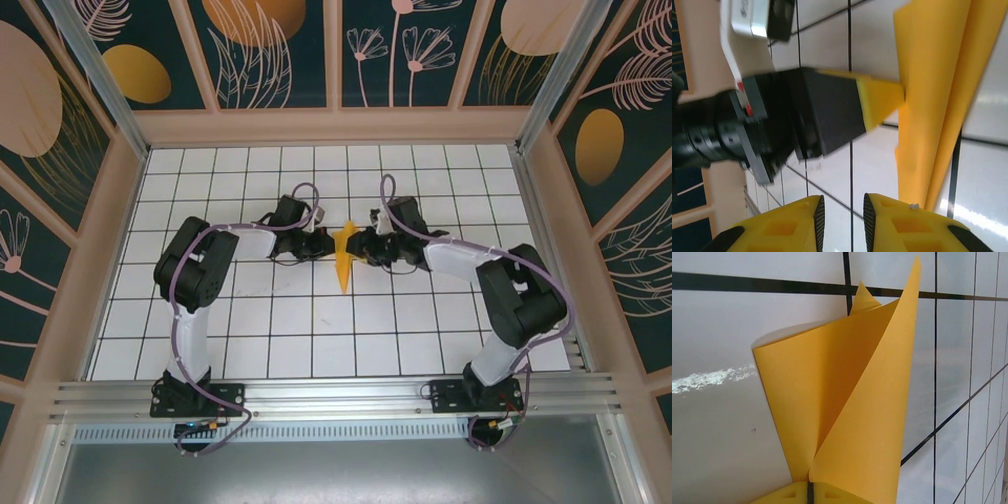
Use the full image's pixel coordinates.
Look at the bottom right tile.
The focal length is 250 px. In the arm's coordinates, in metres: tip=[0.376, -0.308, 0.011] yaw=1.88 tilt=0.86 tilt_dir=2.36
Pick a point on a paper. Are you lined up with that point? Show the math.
Paper: pixel (858, 409)
Where the gripper would land if lowered straight down: (804, 491)
Gap right in the image ≈ 0.027 m
Gap up in the image ≈ 0.029 m
Image right, in the arm's axes = (cos(yaw), sin(yaw)) = (cos(1.88), sin(1.88)) = (-0.304, 0.953)
Image up, in the arm's axes = (-sin(yaw), cos(yaw)) = (-0.953, -0.304)
Move = gap right × image right + gap up × image up = 0.027 × (-0.304, 0.953) + 0.029 × (-0.953, -0.304) = (-0.036, 0.017) m
Target = tip + move = (0.376, -0.308) + (-0.036, 0.017) = (0.340, -0.291) m
Length of the move = √((-0.036)² + 0.017²) = 0.040 m
Lined up (within 0.02 m)? 0.040 ≥ 0.02, so no
